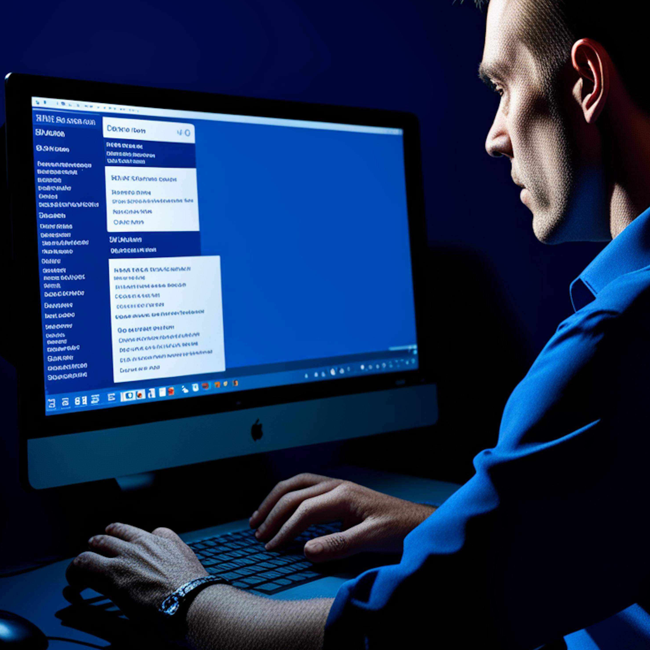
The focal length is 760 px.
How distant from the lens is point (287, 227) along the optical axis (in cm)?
108

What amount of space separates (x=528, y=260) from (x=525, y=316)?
4.6 inches

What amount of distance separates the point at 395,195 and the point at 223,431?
46cm

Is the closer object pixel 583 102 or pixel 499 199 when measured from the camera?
pixel 583 102

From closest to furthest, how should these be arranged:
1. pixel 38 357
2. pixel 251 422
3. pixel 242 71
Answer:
1. pixel 38 357
2. pixel 251 422
3. pixel 242 71

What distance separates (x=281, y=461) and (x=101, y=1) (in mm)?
766

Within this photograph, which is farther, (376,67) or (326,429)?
(376,67)

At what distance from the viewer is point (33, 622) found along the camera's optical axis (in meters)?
0.75

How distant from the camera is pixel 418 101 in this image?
149cm

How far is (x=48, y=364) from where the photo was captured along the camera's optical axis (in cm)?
88

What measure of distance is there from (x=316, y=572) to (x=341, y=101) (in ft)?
2.91

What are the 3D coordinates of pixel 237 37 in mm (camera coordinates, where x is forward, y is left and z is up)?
(1249, 146, 478)

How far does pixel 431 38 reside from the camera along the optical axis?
1504mm

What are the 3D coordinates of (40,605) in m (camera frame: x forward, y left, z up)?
(0.80, 0.29, -0.28)

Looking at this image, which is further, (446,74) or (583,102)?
(446,74)

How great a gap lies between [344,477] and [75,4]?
81 cm

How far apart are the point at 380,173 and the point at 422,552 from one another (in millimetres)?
766

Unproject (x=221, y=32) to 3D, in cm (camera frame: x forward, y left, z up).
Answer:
(123, 17, 48)

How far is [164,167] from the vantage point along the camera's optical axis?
97 cm

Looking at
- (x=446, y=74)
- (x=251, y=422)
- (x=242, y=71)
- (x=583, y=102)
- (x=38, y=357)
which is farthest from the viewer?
(x=446, y=74)

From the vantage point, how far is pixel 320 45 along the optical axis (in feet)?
4.43

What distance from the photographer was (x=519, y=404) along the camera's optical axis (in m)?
0.54

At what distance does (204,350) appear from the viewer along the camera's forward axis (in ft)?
3.27
